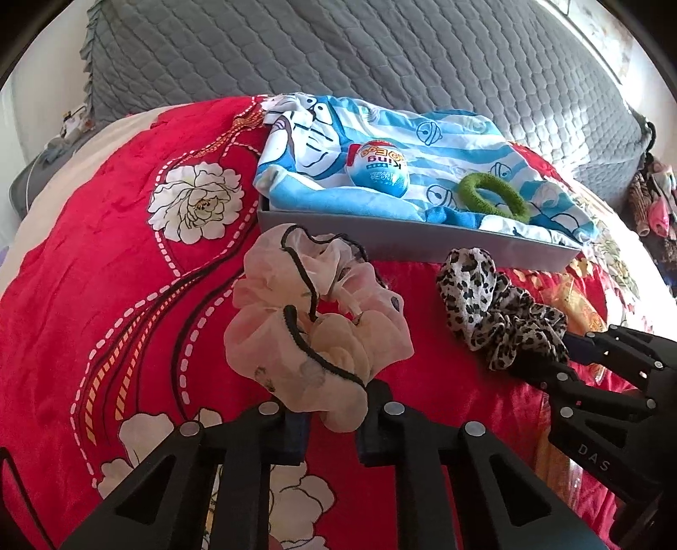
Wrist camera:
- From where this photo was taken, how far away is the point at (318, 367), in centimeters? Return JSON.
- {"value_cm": 7}
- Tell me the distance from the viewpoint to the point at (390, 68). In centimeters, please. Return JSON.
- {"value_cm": 38}
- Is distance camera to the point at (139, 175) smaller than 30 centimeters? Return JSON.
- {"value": true}
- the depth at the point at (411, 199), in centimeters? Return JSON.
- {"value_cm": 22}
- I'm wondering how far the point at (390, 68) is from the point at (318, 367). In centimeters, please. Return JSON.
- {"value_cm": 58}
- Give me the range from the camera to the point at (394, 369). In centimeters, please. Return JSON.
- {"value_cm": 13}
